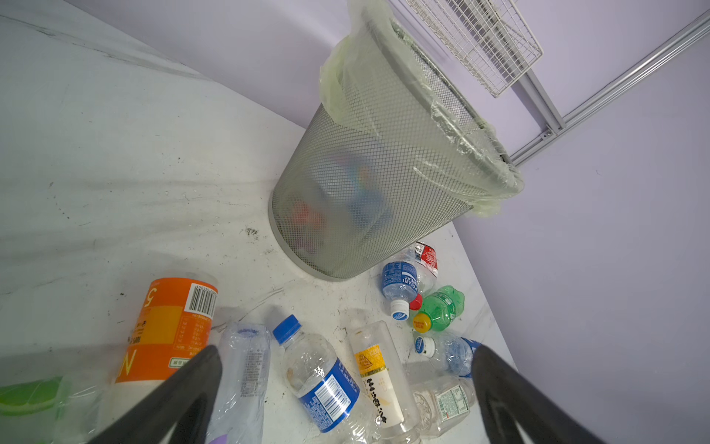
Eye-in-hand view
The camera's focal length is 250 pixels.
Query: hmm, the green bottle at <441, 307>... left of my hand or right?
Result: right
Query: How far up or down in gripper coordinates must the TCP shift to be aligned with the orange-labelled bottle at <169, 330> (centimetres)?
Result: down by 8.2 cm
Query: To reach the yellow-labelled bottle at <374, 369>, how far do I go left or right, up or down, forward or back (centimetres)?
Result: right by 3.3 cm, down by 22.6 cm, forward by 14.8 cm
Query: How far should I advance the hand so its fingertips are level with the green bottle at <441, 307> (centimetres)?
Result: 29.0 cm
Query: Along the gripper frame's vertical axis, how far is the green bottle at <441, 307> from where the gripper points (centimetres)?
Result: down by 26.8 cm
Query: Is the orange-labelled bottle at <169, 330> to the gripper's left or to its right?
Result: left
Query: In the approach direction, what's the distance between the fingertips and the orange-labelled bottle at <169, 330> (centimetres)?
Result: 8.3 cm
